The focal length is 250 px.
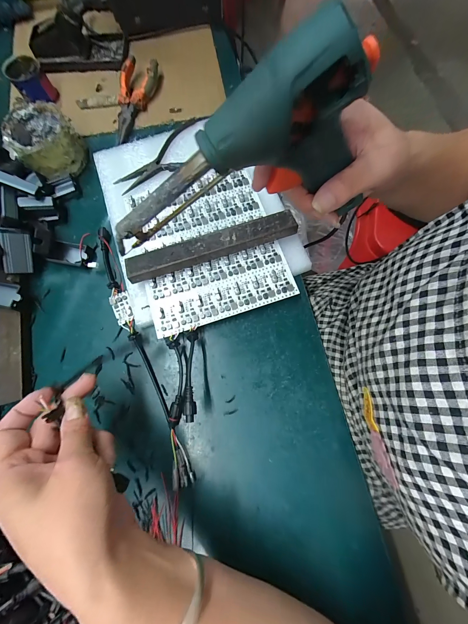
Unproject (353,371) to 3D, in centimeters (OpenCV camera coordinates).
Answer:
(12.2, 6.0, 25.8)

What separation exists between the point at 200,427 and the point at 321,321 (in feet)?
0.657

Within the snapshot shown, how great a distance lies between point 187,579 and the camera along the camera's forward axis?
0.567ft

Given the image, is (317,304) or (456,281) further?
(317,304)

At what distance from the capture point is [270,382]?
29.2 cm

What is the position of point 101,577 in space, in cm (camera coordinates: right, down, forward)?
(-7.6, 15.2, 14.6)

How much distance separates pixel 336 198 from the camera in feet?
0.597

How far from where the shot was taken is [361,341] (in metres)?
0.228

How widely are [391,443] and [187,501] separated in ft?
0.670

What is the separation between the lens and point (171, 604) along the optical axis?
158 millimetres

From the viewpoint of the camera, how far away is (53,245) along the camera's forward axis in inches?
13.51

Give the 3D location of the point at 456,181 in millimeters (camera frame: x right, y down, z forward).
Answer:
(236, -138, 269)

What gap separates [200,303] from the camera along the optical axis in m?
0.298

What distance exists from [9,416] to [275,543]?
0.859 ft

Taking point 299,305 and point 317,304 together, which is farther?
point 317,304

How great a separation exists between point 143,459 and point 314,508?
18.5 centimetres

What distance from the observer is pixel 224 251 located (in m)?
0.302

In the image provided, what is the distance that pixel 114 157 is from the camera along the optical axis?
1.190ft

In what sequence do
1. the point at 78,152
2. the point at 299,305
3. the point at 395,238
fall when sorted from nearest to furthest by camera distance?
the point at 299,305, the point at 78,152, the point at 395,238

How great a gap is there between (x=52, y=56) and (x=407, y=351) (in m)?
0.618

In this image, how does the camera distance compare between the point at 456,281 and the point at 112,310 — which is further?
the point at 112,310

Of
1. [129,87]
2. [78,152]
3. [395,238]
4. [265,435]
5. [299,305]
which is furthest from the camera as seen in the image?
[395,238]

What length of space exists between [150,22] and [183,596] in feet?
2.289
